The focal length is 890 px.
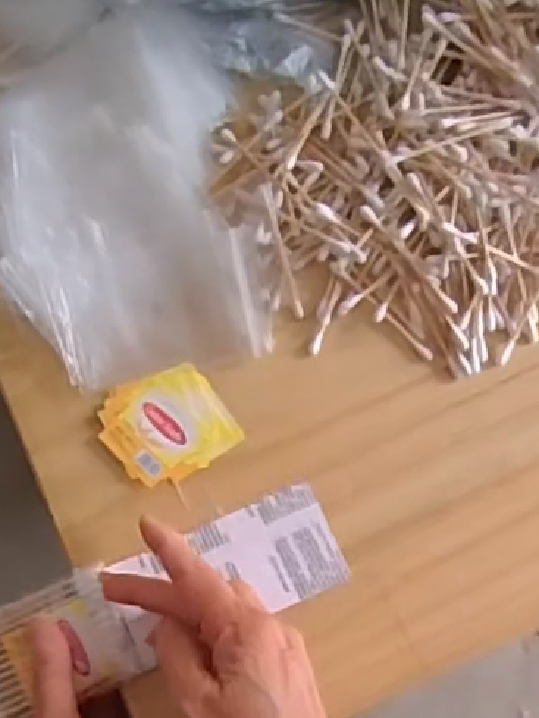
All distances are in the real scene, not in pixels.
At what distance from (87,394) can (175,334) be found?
0.06 m

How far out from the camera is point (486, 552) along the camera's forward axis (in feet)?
1.44

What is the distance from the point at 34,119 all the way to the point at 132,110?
0.05 meters

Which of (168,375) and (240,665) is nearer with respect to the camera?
(240,665)

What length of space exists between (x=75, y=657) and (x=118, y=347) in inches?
6.08

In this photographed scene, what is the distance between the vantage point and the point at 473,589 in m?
0.43

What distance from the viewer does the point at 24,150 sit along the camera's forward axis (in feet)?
1.49

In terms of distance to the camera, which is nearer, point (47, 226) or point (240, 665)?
point (240, 665)

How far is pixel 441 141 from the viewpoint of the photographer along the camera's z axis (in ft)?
1.55

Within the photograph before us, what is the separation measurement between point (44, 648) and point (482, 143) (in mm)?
336

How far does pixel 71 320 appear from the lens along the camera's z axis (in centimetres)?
44.5

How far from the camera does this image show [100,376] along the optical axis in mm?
443

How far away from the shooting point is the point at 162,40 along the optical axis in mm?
473

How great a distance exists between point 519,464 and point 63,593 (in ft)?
0.76

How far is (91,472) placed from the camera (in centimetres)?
43.4

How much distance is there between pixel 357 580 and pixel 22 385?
196 mm

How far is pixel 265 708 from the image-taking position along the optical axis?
0.33 m

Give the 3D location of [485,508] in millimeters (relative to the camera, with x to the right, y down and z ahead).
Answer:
(106, 74, 443)

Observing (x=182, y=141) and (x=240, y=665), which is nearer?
(x=240, y=665)

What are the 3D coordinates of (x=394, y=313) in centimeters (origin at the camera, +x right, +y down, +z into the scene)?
(6.4, -2.3, 46.9)

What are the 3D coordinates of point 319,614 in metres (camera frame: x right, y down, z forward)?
(0.024, 0.123, 0.422)
